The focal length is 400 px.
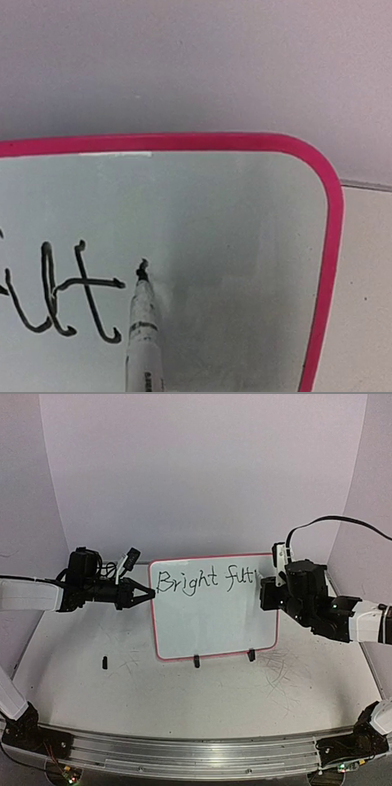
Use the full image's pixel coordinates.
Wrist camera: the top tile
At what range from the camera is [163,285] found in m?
0.14

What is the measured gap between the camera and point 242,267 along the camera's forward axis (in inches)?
5.24

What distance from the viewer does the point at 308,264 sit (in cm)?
13.3

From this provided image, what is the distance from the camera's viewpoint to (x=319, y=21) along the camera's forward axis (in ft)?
1.38

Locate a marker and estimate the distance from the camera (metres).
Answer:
(143, 344), 0.101 metres

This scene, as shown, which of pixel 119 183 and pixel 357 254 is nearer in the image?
pixel 119 183

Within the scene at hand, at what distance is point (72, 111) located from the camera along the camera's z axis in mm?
560

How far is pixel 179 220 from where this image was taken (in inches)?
5.07

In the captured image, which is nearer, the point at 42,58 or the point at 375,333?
the point at 375,333

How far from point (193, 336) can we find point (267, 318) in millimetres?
28

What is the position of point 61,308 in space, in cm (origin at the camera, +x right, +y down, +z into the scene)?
(-4.9, 4.2, 13.7)

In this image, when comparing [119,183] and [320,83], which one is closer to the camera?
[119,183]

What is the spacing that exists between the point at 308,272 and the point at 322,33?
15.07 inches

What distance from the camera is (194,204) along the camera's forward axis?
127 millimetres

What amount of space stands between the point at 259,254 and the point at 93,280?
0.06 meters

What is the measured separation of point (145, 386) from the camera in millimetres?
87

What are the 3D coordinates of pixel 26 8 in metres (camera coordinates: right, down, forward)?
(-0.215, -0.254, 0.454)

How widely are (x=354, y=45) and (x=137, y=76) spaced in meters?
0.28
